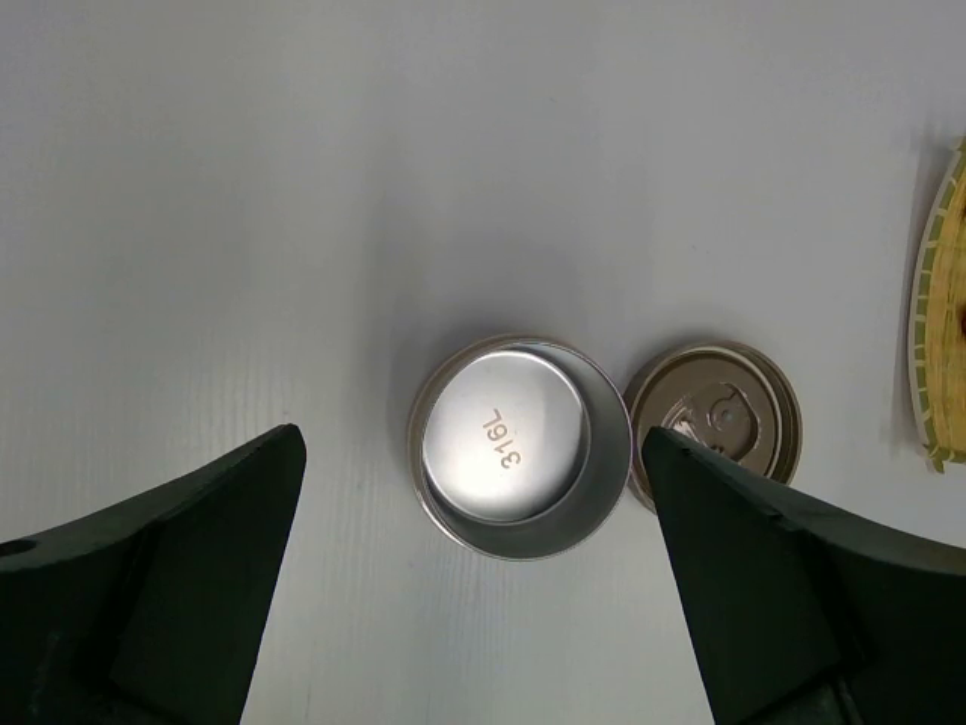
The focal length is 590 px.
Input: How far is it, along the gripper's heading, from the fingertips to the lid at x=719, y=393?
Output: Roughly 139 millimeters ahead of the tips.
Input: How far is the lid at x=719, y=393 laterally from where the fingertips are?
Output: 144 millimeters to the right, approximately.
